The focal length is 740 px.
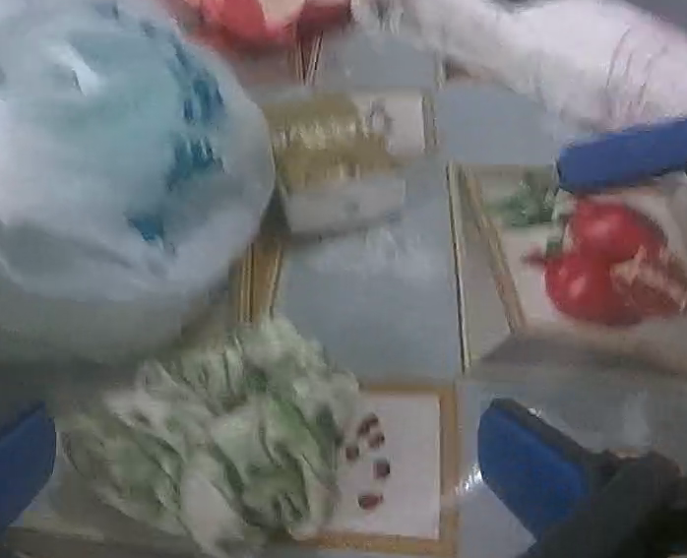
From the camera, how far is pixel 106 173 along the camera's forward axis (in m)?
0.245

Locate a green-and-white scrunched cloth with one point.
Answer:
[221,443]

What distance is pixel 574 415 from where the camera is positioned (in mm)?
258

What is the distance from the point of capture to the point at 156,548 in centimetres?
21.5

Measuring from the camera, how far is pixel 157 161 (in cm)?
26.0

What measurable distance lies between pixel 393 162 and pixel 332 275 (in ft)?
0.212

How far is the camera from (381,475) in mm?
239

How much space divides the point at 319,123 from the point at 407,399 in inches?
5.96

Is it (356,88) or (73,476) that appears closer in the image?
(73,476)

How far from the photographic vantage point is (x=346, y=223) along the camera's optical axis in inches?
12.71

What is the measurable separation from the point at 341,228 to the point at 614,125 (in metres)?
0.161

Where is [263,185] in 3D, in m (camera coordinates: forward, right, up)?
(0.307, -0.033, 0.039)

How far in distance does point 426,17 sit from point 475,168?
0.465ft

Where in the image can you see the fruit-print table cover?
(379, 285)

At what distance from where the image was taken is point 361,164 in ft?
1.090

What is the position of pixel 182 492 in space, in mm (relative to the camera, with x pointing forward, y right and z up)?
(215, -48, -65)

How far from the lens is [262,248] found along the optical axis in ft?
1.028

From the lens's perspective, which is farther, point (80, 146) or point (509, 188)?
point (509, 188)

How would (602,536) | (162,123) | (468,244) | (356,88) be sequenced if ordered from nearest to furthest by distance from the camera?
(602,536) → (162,123) → (468,244) → (356,88)
